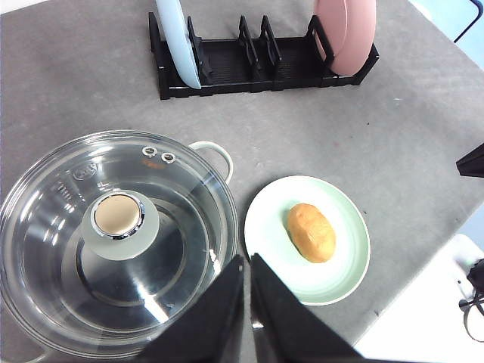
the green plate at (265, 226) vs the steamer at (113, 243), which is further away The green plate, by depth.
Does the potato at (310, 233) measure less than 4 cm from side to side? no
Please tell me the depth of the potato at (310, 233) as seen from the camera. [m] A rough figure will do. Approximately 0.51 m.
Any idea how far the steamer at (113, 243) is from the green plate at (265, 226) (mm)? The distance is about 273 mm.
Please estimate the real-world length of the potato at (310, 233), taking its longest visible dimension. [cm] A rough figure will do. Around 10 cm, longest side.
